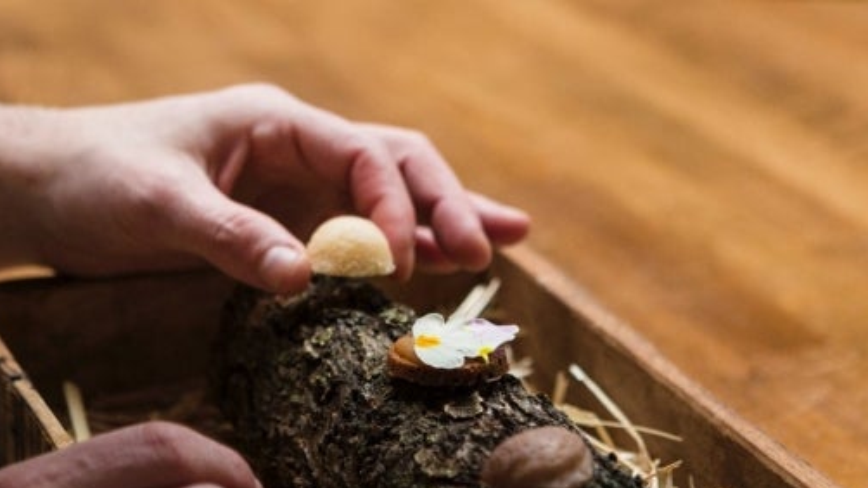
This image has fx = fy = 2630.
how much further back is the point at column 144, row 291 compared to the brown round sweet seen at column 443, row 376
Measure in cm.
16.2
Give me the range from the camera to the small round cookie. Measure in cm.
89.4
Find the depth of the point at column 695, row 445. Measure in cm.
86.7
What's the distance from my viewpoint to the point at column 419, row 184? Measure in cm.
98.4
